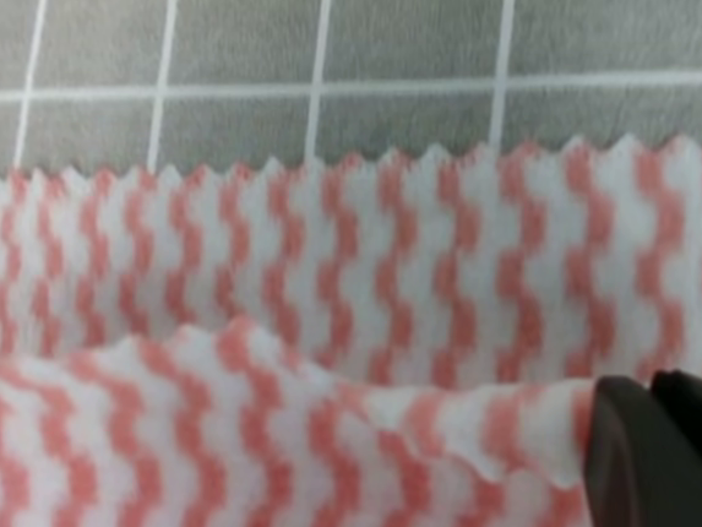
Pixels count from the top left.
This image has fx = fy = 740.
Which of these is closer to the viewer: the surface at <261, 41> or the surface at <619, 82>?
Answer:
The surface at <619, 82>
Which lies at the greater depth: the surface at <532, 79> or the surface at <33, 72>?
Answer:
The surface at <33, 72>
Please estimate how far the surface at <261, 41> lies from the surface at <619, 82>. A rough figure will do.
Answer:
Approx. 9 centimeters
